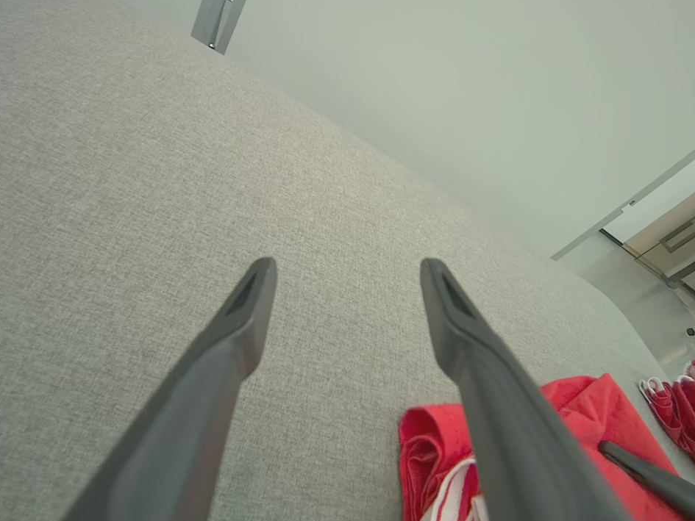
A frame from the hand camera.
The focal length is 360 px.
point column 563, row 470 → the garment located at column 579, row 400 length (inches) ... 11.8
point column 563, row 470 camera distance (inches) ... 2.2
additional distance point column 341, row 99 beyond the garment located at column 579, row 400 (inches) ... 16.3
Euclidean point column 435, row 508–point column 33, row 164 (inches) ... 10.5
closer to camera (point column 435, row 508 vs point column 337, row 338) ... point column 435, row 508
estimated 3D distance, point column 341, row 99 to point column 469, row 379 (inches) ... 28.6
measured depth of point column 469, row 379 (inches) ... 3.0
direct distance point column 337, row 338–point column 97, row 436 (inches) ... 5.0
